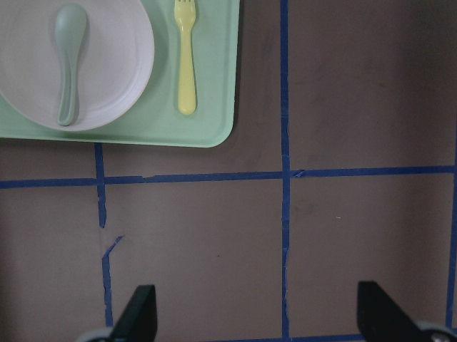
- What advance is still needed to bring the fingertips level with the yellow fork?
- 27 cm
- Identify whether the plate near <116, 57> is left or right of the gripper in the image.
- left
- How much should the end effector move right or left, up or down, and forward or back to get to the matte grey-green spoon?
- 20 cm to the left, 22 cm up, 26 cm forward
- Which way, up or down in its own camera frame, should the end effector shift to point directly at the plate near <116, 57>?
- up
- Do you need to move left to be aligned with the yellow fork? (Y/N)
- Y
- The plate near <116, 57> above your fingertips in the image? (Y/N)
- Y
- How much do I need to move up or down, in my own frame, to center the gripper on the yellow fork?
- 22 cm up
